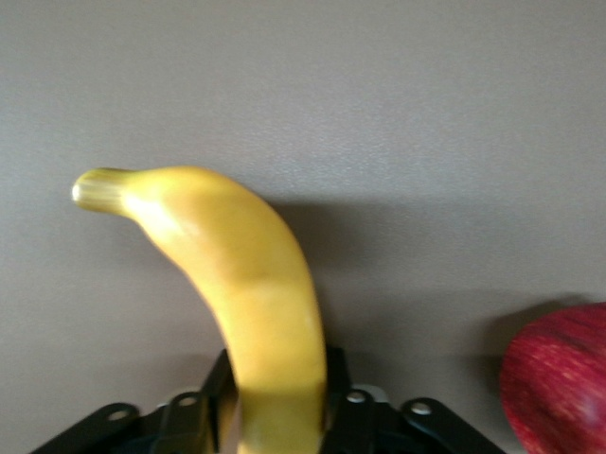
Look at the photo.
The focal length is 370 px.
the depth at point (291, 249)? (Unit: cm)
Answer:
12.9
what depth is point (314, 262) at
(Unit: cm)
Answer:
15.2
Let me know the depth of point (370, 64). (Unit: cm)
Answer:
14.3
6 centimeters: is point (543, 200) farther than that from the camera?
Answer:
Yep.
